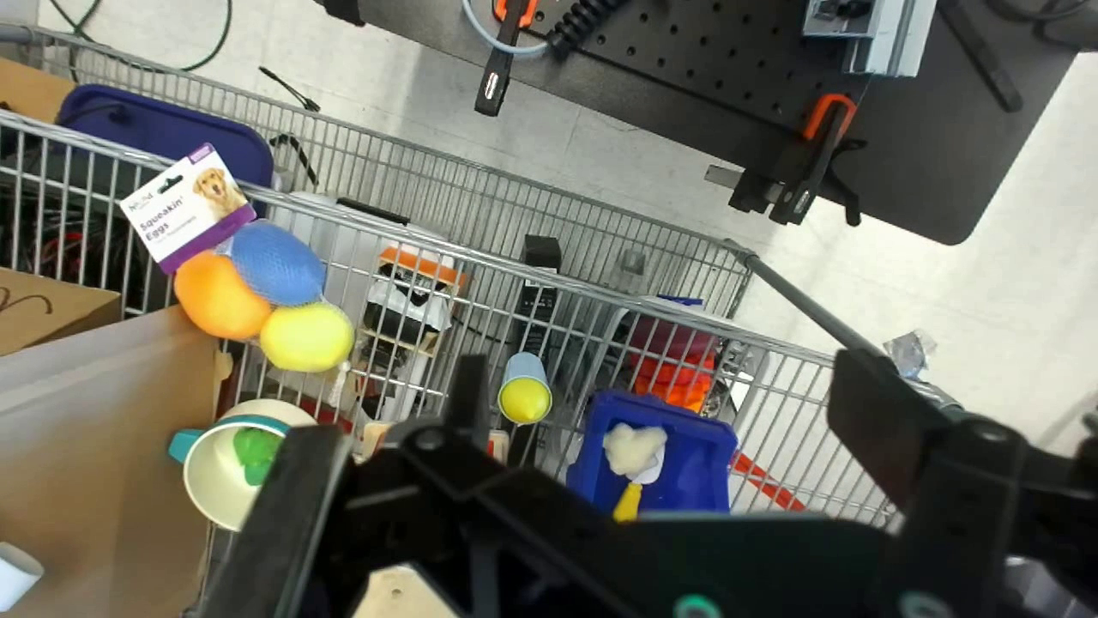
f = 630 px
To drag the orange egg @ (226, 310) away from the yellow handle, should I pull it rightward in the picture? No.
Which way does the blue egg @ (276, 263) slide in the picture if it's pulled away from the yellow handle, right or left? Left.
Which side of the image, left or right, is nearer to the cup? Left.
